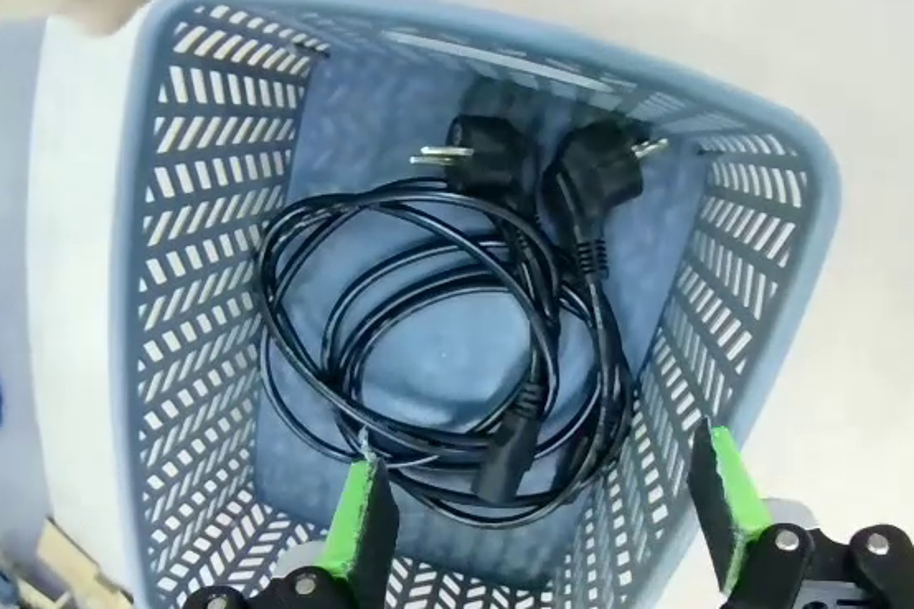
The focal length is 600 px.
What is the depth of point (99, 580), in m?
1.986
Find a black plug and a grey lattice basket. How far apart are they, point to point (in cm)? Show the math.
Black plug: at (591, 175), depth ≈ 23.6 cm
Grey lattice basket: at (228, 56), depth ≈ 20.8 cm
Gap in the image plane ≈ 15.2 cm
Depth gap = 23.6 - 20.8 = 2.8 cm
Straight-line distance = √(gap in the image plane² + depth gap²) = √(15.2² + 2.8²) = 15.5 cm
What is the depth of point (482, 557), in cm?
35.6
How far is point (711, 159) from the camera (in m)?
0.247
